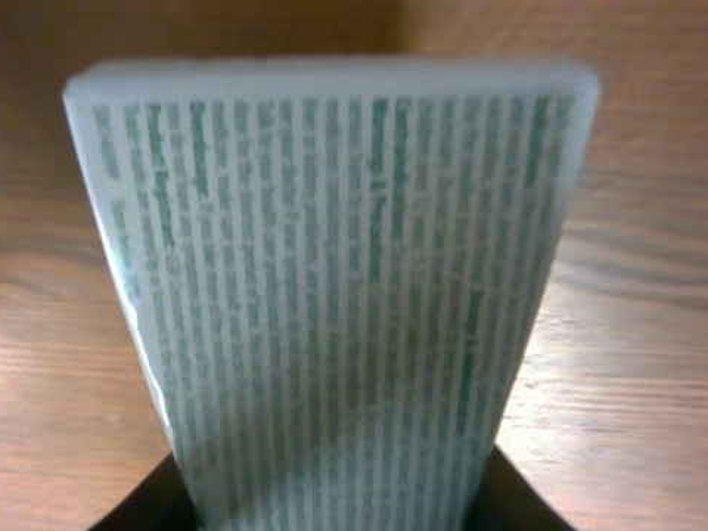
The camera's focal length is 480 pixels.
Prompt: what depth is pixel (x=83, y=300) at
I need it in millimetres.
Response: 120 mm or so.

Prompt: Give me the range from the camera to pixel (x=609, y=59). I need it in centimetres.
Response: Close to 9.5 cm.

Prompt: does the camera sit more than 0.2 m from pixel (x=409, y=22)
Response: no

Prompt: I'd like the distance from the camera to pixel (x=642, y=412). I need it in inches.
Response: Depth: 5.4 in.

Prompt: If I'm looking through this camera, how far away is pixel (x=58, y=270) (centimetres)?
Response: Somewhere near 11.6 cm.

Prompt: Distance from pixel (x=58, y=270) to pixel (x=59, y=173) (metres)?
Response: Straight line: 0.027 m.

